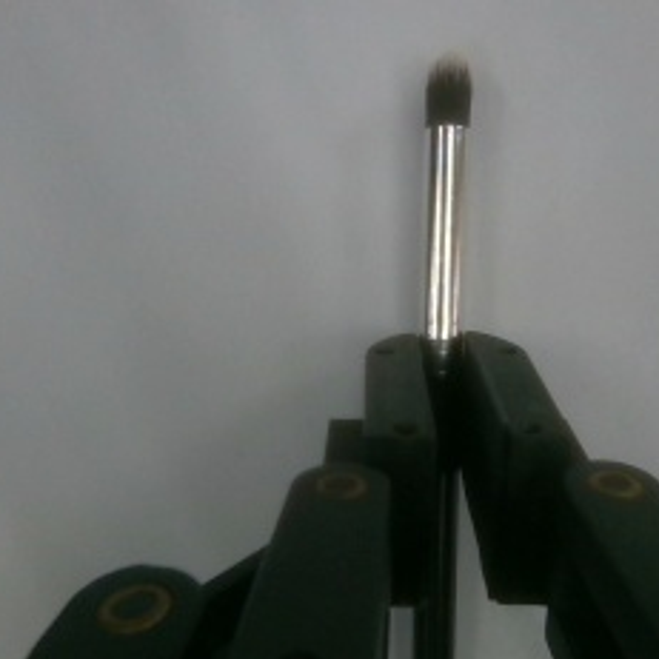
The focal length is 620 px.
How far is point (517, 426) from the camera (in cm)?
7.2
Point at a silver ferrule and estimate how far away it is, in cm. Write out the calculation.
Pixel: (440, 215)
Edges: (441, 355), (447, 126)
Apparent size = √((447 − 441)² + (355 − 126)²) = 229 px
Real size ≈ 3.4 cm
Distance = focal length × real size / apparent size = 620 × 3.4 / 229 = 9.2 cm
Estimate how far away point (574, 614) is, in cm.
6.5
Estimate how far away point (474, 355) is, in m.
0.090
